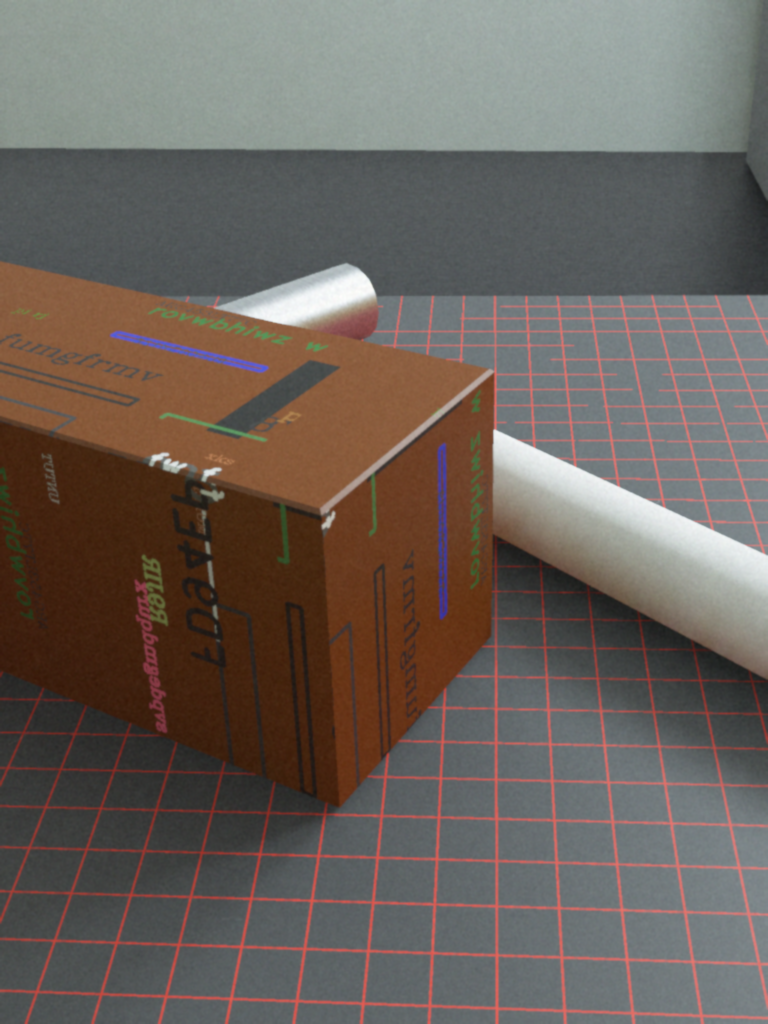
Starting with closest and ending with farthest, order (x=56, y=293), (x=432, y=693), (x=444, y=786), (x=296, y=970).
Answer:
(x=296, y=970) < (x=444, y=786) < (x=432, y=693) < (x=56, y=293)

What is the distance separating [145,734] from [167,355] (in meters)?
0.084

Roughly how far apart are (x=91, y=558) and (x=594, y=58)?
3074 mm

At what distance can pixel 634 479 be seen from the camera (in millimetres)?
393

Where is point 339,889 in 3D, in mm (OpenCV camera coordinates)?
(-8, 72, 262)

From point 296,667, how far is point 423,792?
0.041 meters

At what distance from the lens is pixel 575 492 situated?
1.111 ft

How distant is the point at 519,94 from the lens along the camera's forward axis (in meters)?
3.188

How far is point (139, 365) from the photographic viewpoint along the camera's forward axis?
0.982ft

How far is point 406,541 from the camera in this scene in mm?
276

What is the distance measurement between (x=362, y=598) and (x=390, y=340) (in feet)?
0.752

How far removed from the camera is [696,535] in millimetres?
319

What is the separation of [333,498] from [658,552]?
0.102 m

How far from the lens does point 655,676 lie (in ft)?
1.034

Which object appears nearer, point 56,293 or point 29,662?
point 29,662

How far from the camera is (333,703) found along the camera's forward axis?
0.266 metres

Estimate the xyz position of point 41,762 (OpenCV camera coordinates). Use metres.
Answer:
(-0.074, 0.054, 0.296)

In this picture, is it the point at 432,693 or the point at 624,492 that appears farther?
the point at 624,492

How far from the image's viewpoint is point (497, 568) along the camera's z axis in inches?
14.00

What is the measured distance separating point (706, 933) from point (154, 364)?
0.162m

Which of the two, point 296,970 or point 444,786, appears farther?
point 444,786

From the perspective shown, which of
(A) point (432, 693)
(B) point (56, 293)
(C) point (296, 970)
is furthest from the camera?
(B) point (56, 293)

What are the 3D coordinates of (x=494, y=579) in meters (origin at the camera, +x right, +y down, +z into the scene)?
(0.028, 0.017, 0.351)
